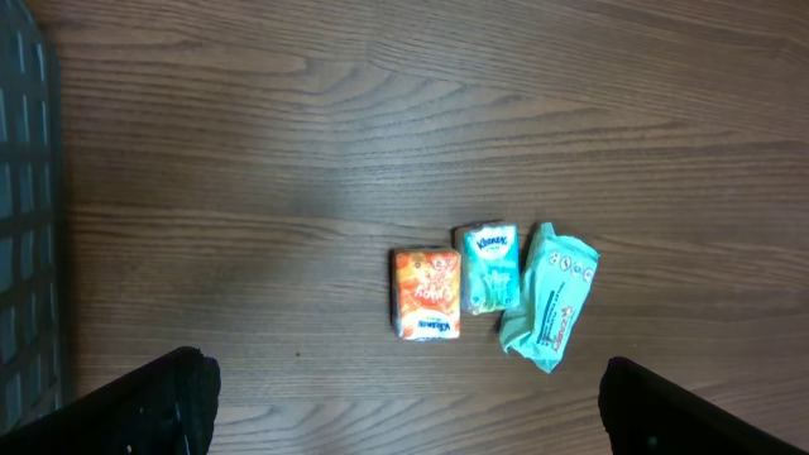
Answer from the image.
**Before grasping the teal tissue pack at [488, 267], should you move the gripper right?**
yes

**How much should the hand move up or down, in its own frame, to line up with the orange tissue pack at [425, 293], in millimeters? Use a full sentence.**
The up/down move of the end effector in its own frame that lines it up with the orange tissue pack at [425, 293] is 120 mm down.

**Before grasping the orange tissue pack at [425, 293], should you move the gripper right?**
yes

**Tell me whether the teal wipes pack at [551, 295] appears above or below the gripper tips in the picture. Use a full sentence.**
The teal wipes pack at [551, 295] appears above the gripper tips in the picture.

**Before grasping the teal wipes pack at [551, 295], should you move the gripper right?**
yes

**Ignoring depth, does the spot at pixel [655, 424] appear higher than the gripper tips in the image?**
No.

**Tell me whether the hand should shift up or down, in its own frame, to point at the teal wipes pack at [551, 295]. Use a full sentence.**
For pointing at the teal wipes pack at [551, 295], the required vertical shift in the end effector's frame is down.

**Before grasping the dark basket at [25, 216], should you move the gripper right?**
no

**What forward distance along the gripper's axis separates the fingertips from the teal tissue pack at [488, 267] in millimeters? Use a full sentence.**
Along the tool axis, the teal tissue pack at [488, 267] sits beyond the tool tip by 222 mm.

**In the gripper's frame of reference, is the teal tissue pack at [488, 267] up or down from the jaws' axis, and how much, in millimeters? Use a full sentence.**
The TCP, moving up or down in gripper coordinates to center on the teal tissue pack at [488, 267], needs to go 107 mm down.

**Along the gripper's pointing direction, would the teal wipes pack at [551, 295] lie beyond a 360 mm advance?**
no

